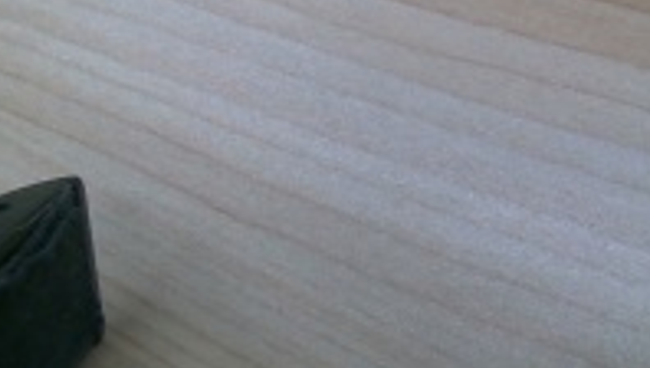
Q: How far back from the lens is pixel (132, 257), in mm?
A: about 103 mm
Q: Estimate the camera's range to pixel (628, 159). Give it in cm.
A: about 10.4 cm
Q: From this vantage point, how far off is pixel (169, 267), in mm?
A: about 102 mm
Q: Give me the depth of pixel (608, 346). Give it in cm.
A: about 9.3 cm
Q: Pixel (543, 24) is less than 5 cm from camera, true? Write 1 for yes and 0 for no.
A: 0
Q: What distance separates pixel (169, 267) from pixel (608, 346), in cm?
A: about 6.1 cm
